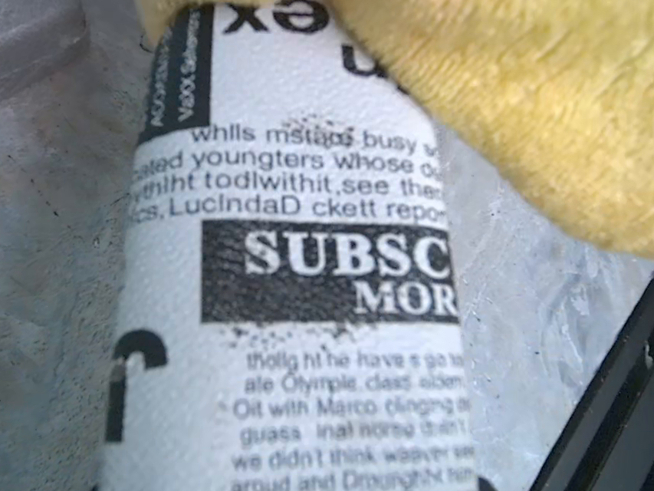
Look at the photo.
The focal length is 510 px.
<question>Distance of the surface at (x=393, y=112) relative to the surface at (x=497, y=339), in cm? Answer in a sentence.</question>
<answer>The segment joining the surface at (x=497, y=339) and the surface at (x=393, y=112) has a length of 15.9 centimetres.</answer>
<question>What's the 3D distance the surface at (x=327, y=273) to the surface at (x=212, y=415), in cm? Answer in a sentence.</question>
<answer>The direct distance between the surface at (x=327, y=273) and the surface at (x=212, y=415) works out to 2.8 centimetres.</answer>
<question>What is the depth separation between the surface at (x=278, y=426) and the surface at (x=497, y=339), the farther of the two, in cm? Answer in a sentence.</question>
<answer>The surface at (x=497, y=339) is more remote from the camera than the surface at (x=278, y=426) by 15.4 centimetres.</answer>
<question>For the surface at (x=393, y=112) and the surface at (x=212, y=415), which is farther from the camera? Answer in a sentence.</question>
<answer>Seen from the camera, of the surface at (x=393, y=112) and the surface at (x=212, y=415) the further one is the surface at (x=393, y=112).</answer>
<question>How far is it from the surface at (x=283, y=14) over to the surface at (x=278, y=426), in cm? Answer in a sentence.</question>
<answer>A string stretched from the surface at (x=283, y=14) to the surface at (x=278, y=426) would measure 7.2 centimetres.</answer>
